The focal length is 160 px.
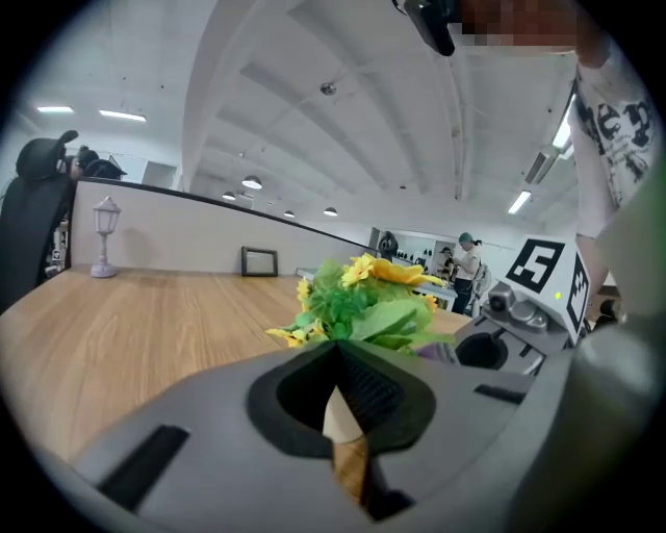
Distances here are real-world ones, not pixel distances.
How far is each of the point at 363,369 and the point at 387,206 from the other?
20.288 ft

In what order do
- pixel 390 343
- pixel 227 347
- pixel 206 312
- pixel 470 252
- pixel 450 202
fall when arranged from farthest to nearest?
pixel 450 202 → pixel 470 252 → pixel 206 312 → pixel 227 347 → pixel 390 343

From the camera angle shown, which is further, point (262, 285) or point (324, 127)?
point (324, 127)

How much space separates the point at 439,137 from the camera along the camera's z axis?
2.329m

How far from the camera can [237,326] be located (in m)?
0.234

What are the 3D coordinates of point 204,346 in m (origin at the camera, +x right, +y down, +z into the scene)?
(-0.175, 0.110, 0.161)

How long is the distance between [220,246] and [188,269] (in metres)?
0.134

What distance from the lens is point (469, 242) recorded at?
1823 mm

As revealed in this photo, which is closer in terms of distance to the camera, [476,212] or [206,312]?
[206,312]

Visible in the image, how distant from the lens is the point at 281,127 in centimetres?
288.5

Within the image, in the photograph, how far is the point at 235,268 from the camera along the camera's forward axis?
1.782ft

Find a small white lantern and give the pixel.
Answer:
(104, 236)

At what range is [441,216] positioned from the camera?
450.0cm

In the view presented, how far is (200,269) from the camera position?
443 mm

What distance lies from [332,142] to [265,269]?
4158 mm

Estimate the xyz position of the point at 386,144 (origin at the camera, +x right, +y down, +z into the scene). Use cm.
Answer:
(124.3, -285.4, 307.5)

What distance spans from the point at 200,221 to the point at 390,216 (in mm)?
5914

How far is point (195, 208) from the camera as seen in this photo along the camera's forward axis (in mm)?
394
